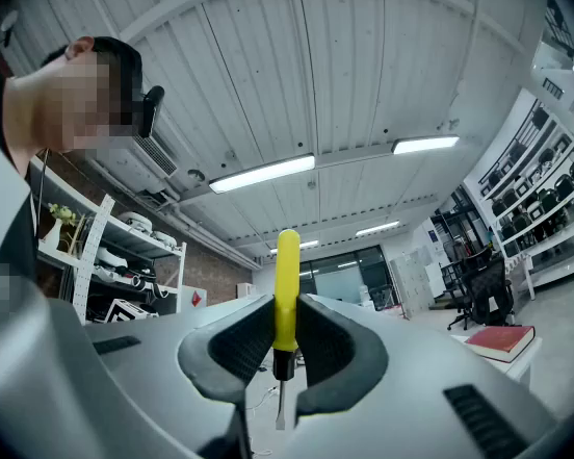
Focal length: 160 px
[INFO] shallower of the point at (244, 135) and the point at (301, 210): the point at (244, 135)
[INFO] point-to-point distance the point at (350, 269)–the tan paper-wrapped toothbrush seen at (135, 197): not in this picture
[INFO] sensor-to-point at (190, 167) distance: 1.85m
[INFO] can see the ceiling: yes
